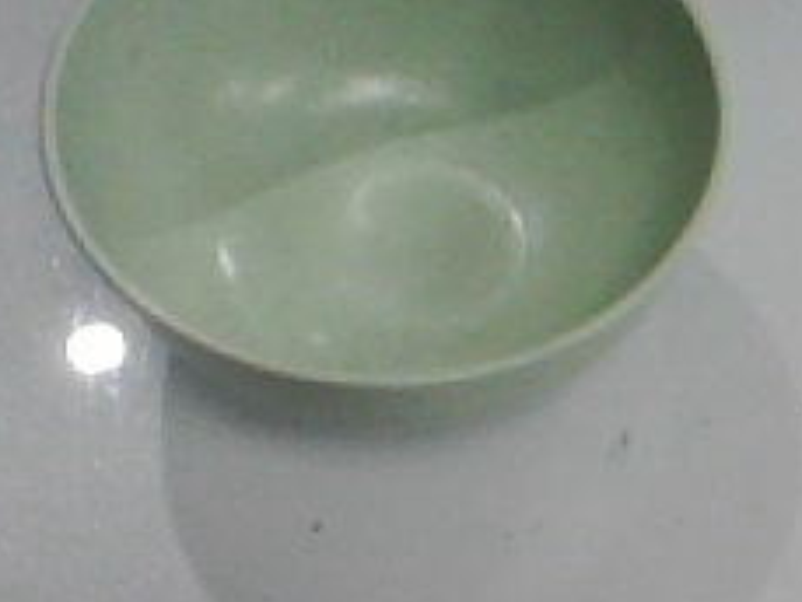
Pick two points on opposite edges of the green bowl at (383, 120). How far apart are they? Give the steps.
Real size ≈ 13.4 cm
Opposite edges: (47, 124), (719, 124)
Apparent size = 719 − 47 = 672 px
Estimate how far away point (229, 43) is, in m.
0.40
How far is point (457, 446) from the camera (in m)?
0.37
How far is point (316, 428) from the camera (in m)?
0.37
